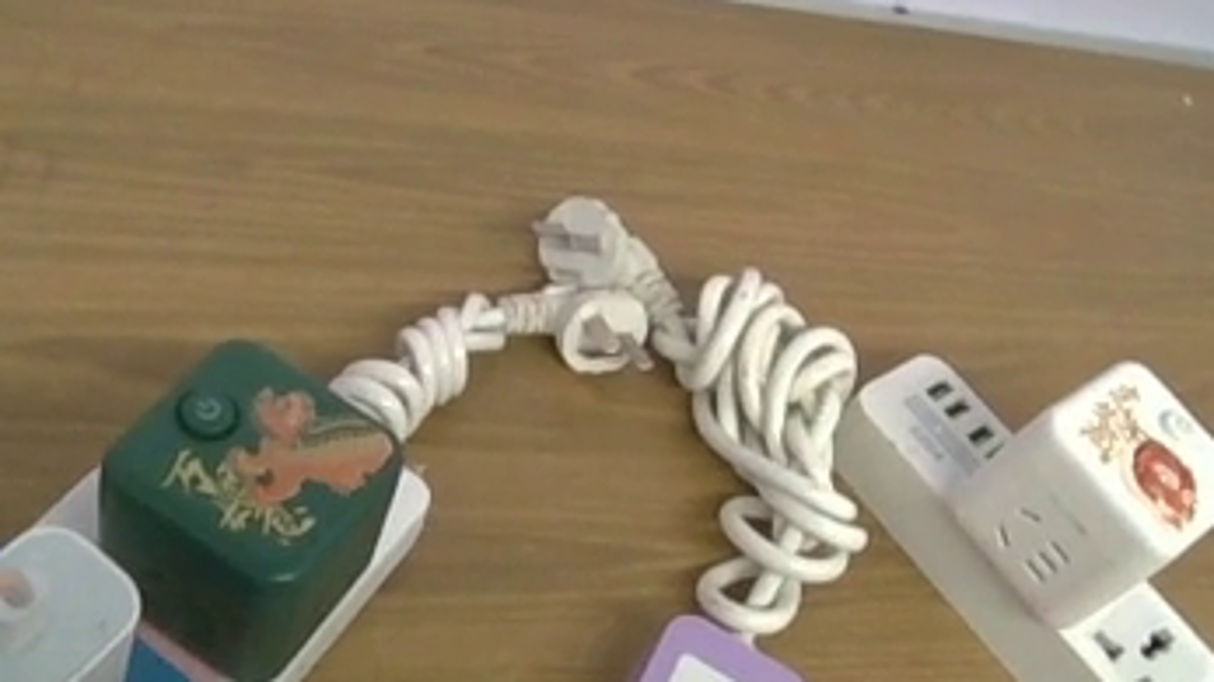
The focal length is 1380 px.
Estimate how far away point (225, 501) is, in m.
0.32
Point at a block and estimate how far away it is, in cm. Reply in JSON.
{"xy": [246, 494], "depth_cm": 31.8}
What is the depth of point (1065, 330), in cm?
58.2
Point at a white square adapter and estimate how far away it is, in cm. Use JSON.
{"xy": [1124, 680], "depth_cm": 44.2}
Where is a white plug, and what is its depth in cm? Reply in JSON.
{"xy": [1117, 477], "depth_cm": 40.3}
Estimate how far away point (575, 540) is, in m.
0.45
